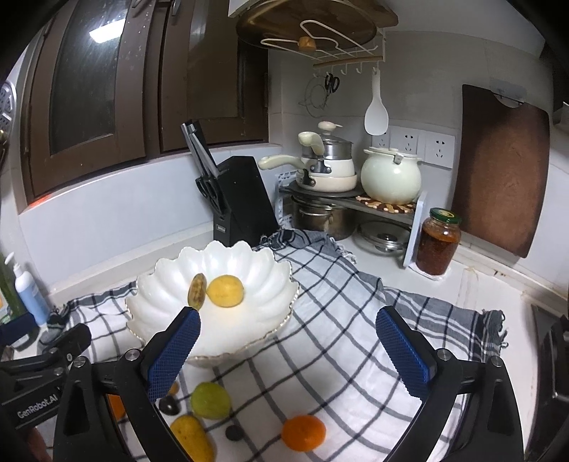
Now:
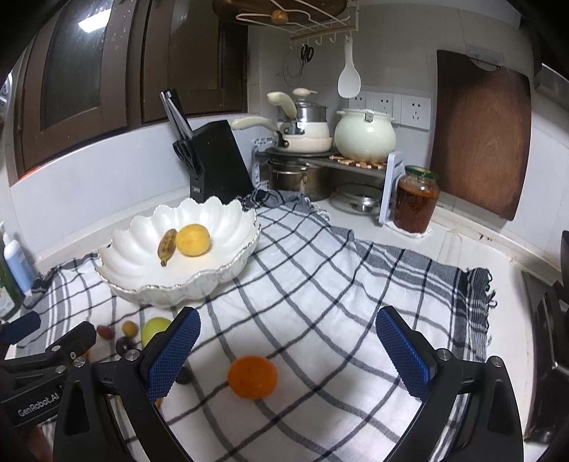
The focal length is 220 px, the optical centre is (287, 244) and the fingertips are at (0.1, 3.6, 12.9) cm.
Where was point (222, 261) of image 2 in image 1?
[257, 314]
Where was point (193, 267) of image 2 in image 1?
[227, 319]
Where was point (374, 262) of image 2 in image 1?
[402, 312]
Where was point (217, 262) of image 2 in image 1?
[252, 316]
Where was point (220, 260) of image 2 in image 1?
[254, 313]
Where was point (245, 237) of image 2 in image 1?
[279, 290]
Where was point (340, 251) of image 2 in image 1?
[370, 300]
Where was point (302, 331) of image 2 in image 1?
[340, 386]
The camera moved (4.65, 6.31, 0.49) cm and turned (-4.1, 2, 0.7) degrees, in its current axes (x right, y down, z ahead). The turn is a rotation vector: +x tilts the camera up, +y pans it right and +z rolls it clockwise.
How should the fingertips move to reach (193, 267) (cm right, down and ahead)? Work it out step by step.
In image 1: (227, 319)
Lens distortion: too large to triangulate
Depth by eye ≈ 33.9 cm
Right of the camera ≈ -15.5 cm
Down from the camera ≈ 3.8 cm
From the fingertips = (right, down, depth) - fingertips = (-15.5, 3.8, 33.9) - (0.1, 3.6, 12.9) = (-15.6, 0.2, 21.0) cm
Between the fingers? no
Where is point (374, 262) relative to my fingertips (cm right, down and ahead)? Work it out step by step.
In image 1: (402, 312)
Lens distortion: too large to triangulate
Depth by eye ≈ 35.3 cm
Right of the camera ≈ 14.8 cm
Down from the camera ≈ 3.0 cm
From the fingertips = (right, down, depth) - fingertips = (14.8, 3.0, 35.3) - (0.1, 3.6, 12.9) = (14.7, -0.6, 22.4) cm
Between the fingers? no
